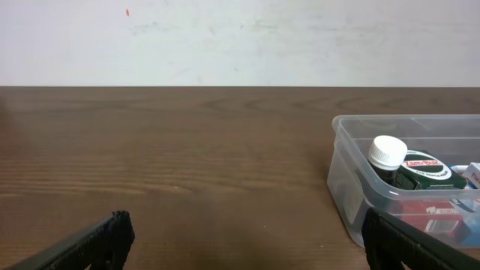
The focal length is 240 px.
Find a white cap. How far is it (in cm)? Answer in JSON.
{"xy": [387, 152], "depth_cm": 22.3}
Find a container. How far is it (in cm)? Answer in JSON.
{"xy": [440, 211], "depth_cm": 22.0}
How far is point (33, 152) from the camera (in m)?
0.381
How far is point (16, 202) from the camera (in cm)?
30.0
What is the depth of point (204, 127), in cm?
45.6
